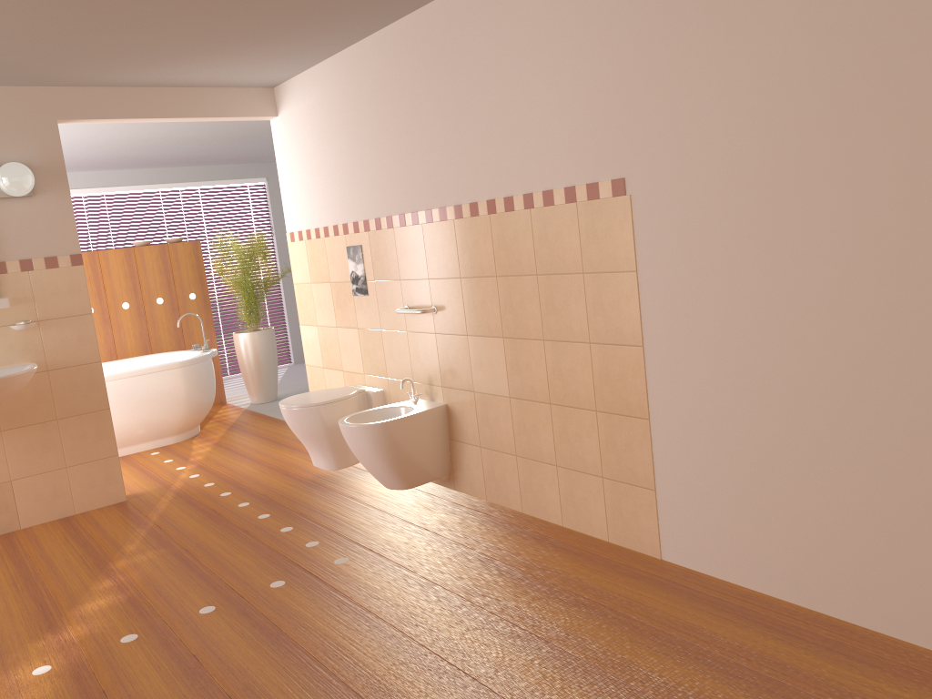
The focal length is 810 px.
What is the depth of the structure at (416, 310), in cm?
399.2
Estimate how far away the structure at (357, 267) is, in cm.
447.2
